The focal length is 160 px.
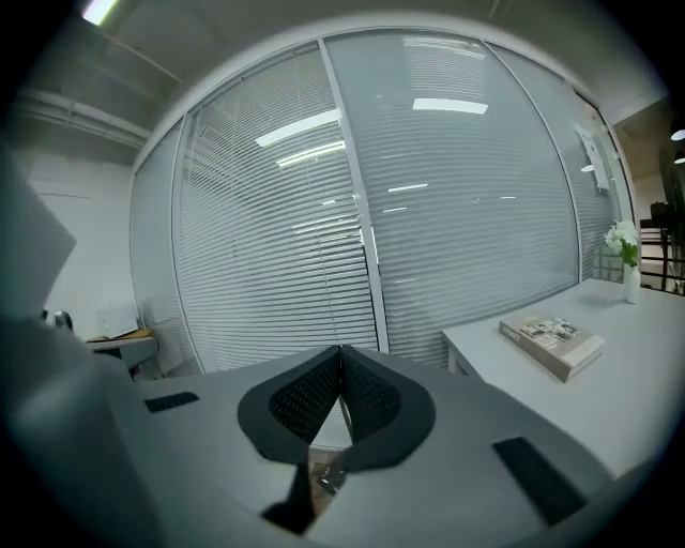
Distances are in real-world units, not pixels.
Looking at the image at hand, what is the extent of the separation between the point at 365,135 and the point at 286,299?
65.2cm

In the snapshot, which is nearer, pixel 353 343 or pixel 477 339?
pixel 477 339

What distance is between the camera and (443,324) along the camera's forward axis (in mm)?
487

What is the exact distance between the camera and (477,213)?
1.423 ft

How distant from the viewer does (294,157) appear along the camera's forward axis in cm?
51.3

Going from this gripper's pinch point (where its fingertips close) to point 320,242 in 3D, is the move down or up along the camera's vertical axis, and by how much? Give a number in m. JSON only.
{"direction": "up", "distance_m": 0.146}

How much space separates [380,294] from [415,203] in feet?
1.022

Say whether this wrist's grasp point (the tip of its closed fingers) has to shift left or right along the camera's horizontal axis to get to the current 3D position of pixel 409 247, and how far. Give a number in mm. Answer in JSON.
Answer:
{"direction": "right", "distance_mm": 212}

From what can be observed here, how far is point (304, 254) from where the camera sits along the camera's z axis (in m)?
0.540

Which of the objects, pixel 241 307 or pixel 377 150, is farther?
pixel 241 307

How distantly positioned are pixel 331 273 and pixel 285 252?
183 mm

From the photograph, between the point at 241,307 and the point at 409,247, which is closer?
the point at 409,247

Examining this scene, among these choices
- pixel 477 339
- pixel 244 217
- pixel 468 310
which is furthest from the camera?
pixel 244 217

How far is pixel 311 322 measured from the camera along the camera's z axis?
557 millimetres

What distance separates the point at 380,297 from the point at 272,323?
1.382 feet

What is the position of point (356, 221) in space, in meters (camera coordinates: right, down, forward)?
(0.040, -0.159, 0.505)

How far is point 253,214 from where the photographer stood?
0.558 m

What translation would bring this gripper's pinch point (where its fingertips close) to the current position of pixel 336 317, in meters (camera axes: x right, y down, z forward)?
(-0.020, 0.108, 0.435)

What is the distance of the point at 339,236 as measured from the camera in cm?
51.7

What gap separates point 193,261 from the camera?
0.632 metres

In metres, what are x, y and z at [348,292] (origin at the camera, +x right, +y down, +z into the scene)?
(0.013, 0.073, 0.528)

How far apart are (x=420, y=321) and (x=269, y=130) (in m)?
0.955

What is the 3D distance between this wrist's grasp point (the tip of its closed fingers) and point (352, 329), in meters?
0.457

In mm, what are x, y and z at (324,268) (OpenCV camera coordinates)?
(-65, -8, 533)

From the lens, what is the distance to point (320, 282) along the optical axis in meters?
0.539

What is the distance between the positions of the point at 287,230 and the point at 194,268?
1.860 ft

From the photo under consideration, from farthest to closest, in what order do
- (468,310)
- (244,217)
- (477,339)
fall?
(244,217) > (468,310) > (477,339)
